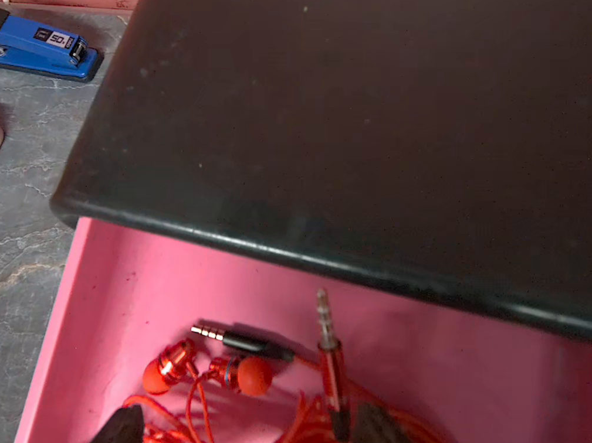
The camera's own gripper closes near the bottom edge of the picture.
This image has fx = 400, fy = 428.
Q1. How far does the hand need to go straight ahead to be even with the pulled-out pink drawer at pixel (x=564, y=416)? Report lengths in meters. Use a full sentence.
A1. Ignoring sideways offset, the pulled-out pink drawer is ahead of the fingertips along the gripper's axis by 0.015 metres.

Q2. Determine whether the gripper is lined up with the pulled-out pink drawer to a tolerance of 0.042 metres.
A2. Nope

